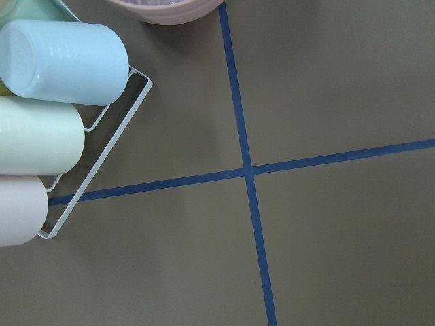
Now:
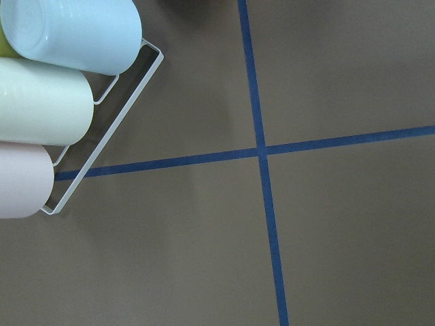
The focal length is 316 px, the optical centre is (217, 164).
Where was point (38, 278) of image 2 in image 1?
[35, 300]
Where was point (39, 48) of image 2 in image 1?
[31, 87]
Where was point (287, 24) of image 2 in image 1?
[269, 50]
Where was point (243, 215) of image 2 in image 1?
[232, 233]
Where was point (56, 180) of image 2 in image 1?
[51, 205]
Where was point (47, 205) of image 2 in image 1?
[43, 229]
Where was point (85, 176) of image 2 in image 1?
[80, 200]
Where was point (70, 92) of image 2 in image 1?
[61, 124]
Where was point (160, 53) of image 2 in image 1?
[148, 80]
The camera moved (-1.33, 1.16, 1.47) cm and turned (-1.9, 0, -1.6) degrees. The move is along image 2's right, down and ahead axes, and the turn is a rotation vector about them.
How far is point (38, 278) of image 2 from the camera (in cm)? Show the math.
Match in image 1: (35, 300)
Lens distortion: small
With the camera's turn undone = (35, 300) rotated by (1.9, 0, 1.6) degrees = (34, 283)
Shift in y = 283 - 278 = 5 px, too small to triangulate
Depth ≈ 36.9 cm
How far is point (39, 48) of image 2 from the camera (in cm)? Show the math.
Match in image 1: (31, 87)
Lens distortion: small
With the camera's turn undone = (31, 87) rotated by (1.9, 0, 1.6) degrees = (32, 71)
Shift in y = 71 - 48 = 23 px
Pixels from centre = 71 - 164 = -93 px
Depth = (focal length * move down - pixels from centre * move ahead) / shift = (316 * 1.16 - (-93) * 1.47) / 23 = (366.56 - (-136.71)) / 23 = 503.27 / 23 = 21.9 cm
